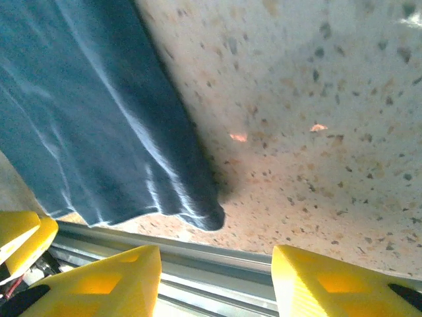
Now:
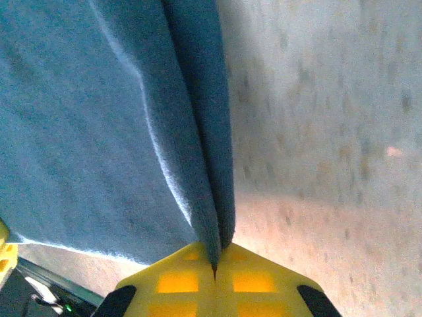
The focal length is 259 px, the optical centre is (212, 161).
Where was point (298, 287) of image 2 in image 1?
on the gripper
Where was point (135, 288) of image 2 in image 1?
on the gripper
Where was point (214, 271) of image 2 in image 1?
on the gripper
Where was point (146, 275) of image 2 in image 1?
on the gripper
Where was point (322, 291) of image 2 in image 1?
on the gripper
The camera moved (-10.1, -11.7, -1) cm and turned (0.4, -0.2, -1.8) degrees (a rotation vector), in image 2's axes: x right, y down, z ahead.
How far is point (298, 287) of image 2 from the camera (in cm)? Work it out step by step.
In image 1: it moves with the camera, so can't triangulate
Depth by eye ≈ 6.1 cm
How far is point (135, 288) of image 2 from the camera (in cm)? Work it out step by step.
In image 1: it moves with the camera, so can't triangulate
Depth by eye ≈ 6.1 cm
